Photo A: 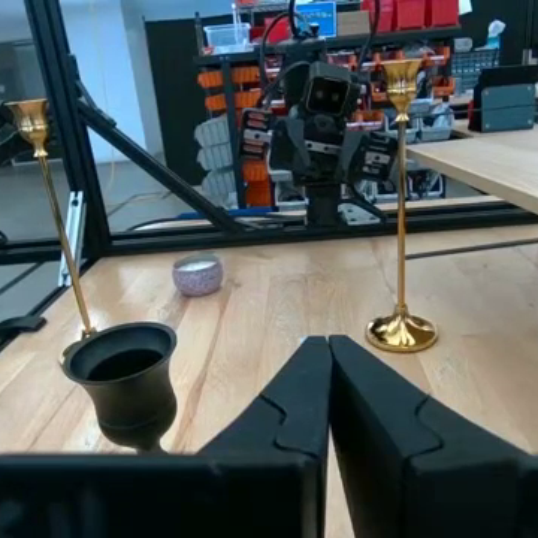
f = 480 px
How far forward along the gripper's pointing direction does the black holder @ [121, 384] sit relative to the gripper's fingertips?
13 millimetres
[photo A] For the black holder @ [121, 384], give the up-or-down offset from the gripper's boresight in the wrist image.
down: 17 millimetres
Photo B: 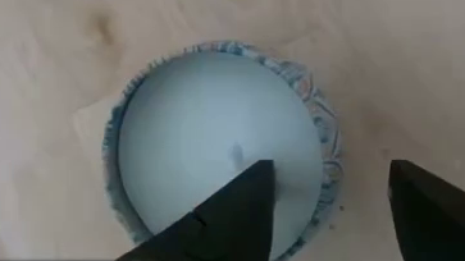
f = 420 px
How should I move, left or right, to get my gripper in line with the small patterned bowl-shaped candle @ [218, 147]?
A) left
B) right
A)
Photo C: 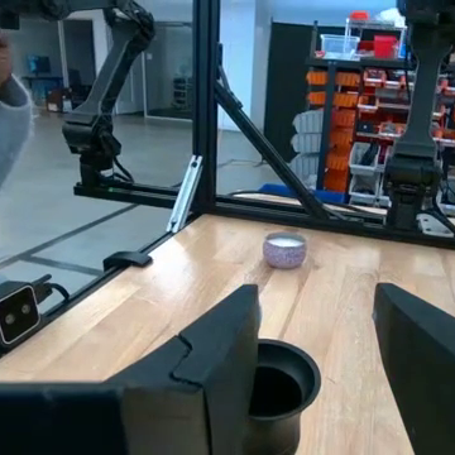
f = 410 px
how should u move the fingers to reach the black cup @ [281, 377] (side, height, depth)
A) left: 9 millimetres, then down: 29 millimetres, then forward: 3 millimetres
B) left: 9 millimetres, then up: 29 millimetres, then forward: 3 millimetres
A)
